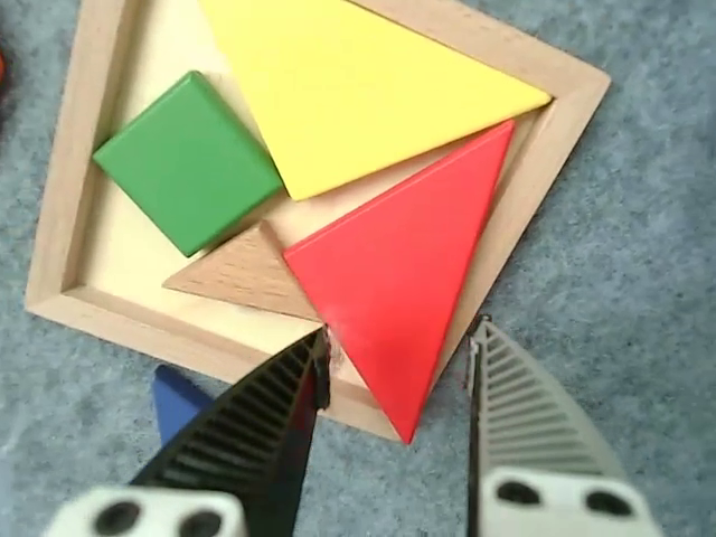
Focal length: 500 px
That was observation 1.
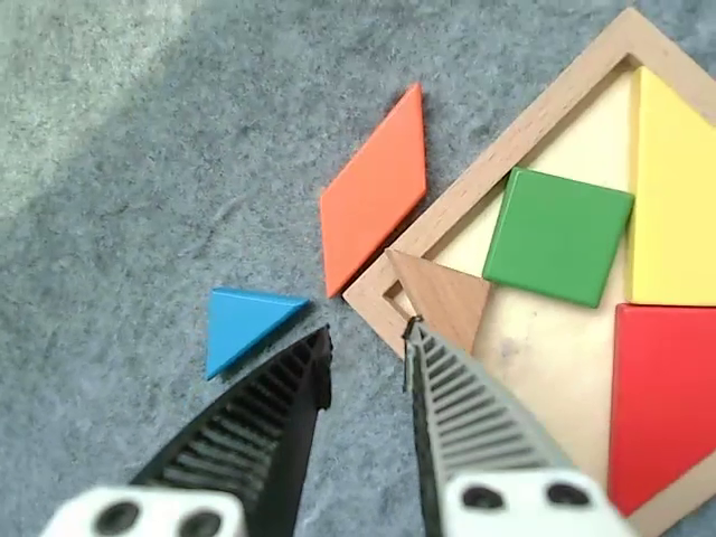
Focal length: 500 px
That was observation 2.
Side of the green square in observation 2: right.
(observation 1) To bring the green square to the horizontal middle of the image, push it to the right.
